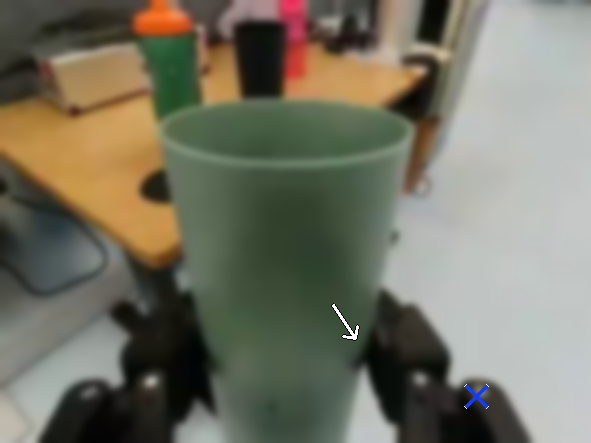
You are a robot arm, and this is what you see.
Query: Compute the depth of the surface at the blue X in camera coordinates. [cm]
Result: 11.8cm
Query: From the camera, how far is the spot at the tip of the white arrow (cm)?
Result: 12.7cm
